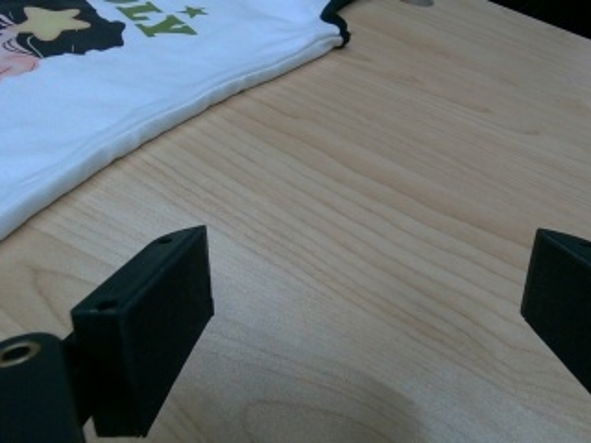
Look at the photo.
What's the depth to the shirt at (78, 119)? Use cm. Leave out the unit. 17.4
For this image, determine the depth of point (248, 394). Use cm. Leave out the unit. 11.1
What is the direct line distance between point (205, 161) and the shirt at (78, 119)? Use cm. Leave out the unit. 5.5
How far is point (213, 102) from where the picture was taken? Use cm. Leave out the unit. 20.1
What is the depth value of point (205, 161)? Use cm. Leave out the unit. 17.3
